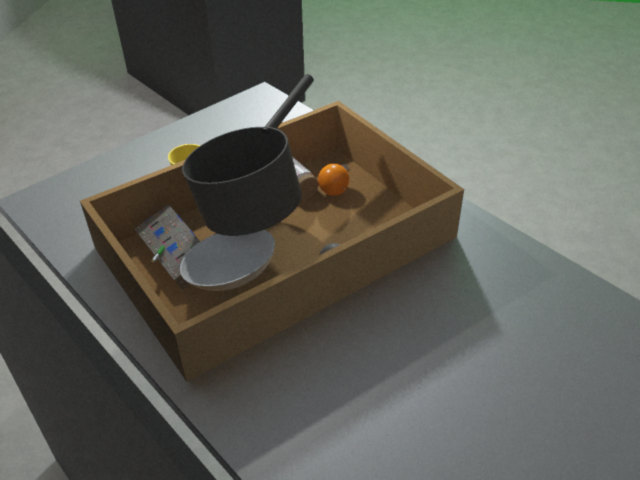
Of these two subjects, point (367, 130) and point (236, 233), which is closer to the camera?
point (236, 233)

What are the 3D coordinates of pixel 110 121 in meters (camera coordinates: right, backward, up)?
(-1.042, -3.439, 0.590)

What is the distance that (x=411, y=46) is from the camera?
13.046ft

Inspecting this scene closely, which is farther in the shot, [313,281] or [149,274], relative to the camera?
[149,274]

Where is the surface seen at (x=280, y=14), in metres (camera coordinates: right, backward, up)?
(-0.180, -3.146, 1.027)

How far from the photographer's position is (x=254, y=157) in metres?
1.37

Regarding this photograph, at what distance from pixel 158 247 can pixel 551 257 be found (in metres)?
0.75

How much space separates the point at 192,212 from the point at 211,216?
211 millimetres

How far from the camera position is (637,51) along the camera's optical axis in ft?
12.73

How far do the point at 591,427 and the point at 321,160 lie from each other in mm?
812

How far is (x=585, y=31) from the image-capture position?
407.7cm

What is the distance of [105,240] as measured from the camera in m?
1.23

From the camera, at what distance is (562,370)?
1130 millimetres

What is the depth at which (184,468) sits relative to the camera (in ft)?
2.08

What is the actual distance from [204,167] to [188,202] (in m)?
0.12

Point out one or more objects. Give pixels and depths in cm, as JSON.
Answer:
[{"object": "box", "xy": [169, 237], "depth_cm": 131.8}]

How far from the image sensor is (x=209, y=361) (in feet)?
3.71

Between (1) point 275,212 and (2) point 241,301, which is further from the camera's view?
(1) point 275,212
